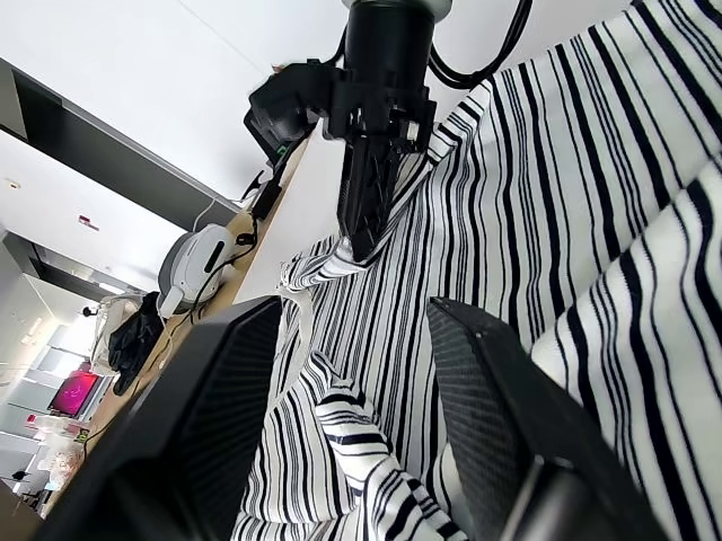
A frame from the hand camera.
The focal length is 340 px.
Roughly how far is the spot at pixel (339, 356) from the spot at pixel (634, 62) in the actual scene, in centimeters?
25.5 cm

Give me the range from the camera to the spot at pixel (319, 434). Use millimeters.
224 mm

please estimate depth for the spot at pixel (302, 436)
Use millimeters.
238 mm

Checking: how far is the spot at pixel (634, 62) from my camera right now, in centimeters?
18.7 cm

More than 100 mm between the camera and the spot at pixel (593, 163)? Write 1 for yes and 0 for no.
1

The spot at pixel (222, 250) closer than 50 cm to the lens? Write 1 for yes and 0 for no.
0

